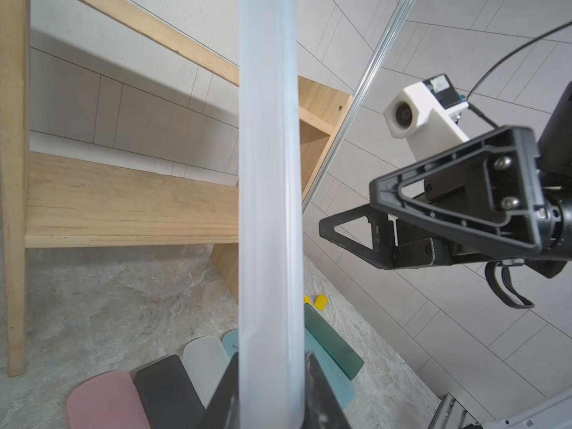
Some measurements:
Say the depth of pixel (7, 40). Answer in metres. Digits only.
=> 0.16
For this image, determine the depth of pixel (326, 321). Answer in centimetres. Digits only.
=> 62
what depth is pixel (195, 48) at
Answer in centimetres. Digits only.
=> 24
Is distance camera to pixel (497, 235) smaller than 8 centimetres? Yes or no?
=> no
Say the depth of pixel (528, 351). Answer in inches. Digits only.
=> 24
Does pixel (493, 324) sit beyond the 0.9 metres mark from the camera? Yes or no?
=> no
